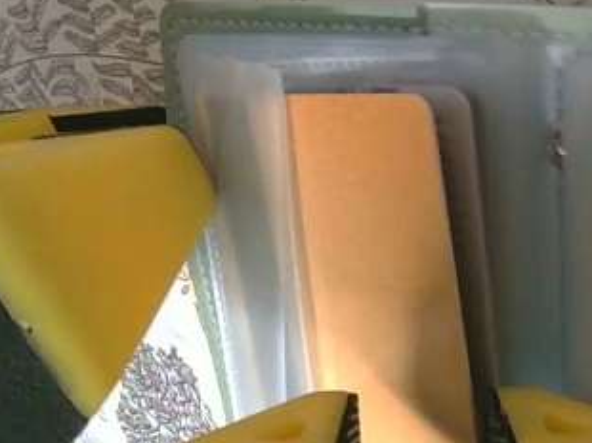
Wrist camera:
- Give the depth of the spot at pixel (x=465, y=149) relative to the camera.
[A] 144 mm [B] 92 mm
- [B] 92 mm
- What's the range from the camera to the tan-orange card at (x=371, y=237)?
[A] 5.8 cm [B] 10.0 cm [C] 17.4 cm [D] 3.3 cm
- [B] 10.0 cm
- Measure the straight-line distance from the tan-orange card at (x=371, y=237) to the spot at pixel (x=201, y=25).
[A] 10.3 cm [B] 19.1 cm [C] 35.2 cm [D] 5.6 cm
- [D] 5.6 cm
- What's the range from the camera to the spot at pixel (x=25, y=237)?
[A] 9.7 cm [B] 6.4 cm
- [A] 9.7 cm
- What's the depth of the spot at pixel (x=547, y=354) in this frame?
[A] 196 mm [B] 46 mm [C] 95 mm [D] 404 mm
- [C] 95 mm
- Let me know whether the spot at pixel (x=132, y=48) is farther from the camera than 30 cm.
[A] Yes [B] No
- [B] No
